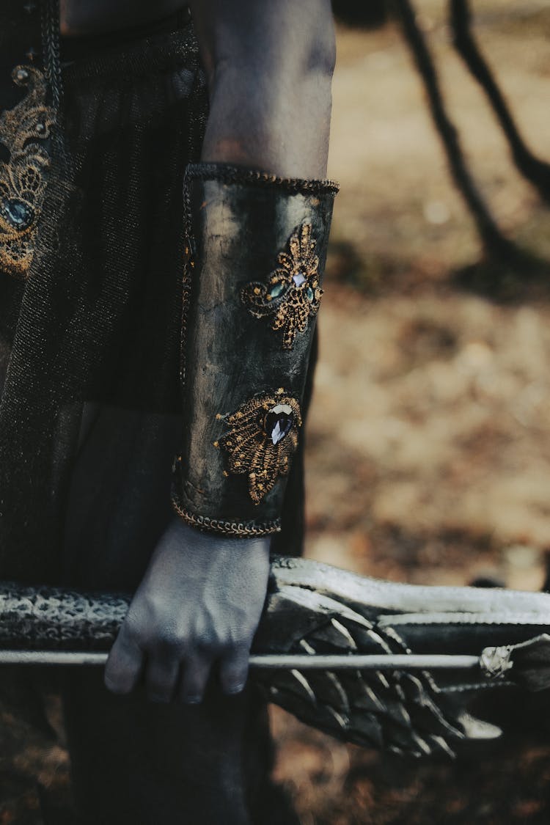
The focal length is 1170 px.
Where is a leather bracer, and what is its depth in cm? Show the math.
Location: (245, 342)
Opposite edges: (229, 533), (262, 173)
Size in pixels = sqrt((262 - 229)^2 + (533 - 173)^2) = 362 px
Actual size ≈ 23.0 cm
Depth = focal length * actual size / size in pixels = 1170 * 23.0 / 362 = 74.3 cm
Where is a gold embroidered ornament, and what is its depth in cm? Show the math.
Location: (289, 288)
Opposite edges: (276, 331), (310, 225)
Size in pixels = sqrt((310 - 276)^2 + (331 - 225)^2) = 111 px
Actual size ≈ 7.0 cm
Depth = focal length * actual size / size in pixels = 1170 * 7.0 / 111 = 73.8 cm
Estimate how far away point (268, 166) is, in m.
0.711
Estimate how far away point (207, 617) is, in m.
0.766
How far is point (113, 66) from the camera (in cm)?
79.1
